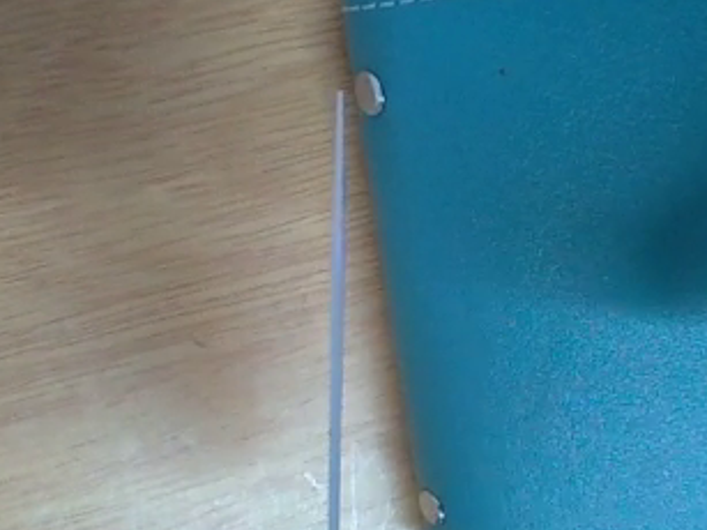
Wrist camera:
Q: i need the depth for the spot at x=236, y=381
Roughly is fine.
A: 15 cm
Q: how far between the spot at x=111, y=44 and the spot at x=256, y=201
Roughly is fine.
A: 3 cm
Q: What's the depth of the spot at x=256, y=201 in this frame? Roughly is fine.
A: 15 cm
